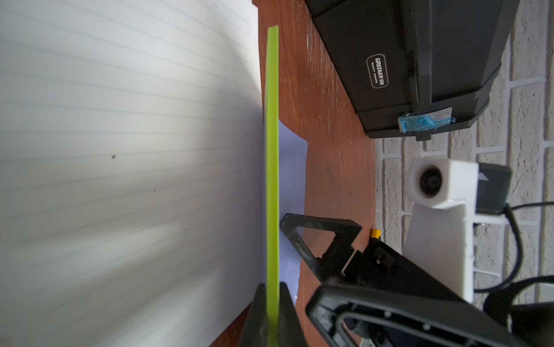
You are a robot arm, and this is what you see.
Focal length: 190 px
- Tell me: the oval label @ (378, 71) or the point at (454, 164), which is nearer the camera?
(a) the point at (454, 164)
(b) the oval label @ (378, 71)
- (a) the point at (454, 164)
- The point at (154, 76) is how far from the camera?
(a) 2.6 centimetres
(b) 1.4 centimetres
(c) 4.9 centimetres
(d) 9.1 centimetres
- (d) 9.1 centimetres
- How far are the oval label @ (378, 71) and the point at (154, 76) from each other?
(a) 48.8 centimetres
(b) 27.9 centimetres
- (b) 27.9 centimetres
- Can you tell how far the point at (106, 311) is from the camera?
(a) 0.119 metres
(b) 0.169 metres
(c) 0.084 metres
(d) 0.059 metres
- (c) 0.084 metres
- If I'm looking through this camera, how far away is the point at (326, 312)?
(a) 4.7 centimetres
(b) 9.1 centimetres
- (b) 9.1 centimetres
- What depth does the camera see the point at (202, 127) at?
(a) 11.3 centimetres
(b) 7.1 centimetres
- (a) 11.3 centimetres
